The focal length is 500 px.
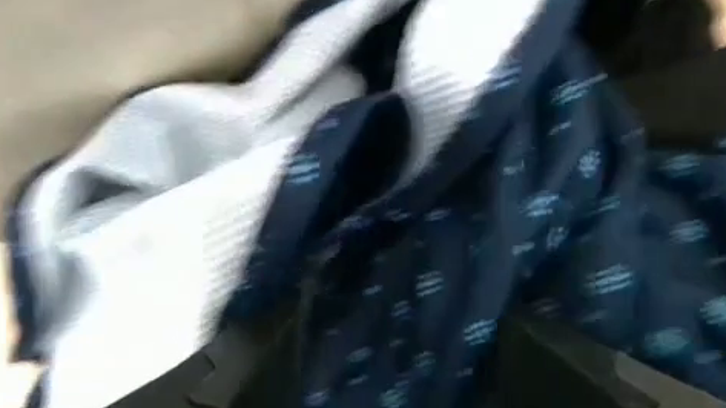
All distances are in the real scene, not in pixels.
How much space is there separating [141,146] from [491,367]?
9.6cm

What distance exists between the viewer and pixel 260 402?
0.067m

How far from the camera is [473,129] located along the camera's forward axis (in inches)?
4.02

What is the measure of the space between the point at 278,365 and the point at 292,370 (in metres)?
0.012

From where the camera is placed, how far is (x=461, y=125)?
10.2cm

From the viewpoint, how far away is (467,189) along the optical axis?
0.109 meters

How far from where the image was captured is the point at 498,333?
95 millimetres

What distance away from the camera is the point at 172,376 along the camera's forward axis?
0.062 metres

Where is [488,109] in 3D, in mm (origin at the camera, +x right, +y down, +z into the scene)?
(25, -19, 102)

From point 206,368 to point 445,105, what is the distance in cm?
6.7

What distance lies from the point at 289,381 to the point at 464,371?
35 millimetres

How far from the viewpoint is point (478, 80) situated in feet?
0.332

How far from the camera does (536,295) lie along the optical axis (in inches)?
4.24

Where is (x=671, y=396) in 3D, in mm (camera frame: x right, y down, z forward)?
(38, 24, 60)

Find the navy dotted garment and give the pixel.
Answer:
[580, 227]
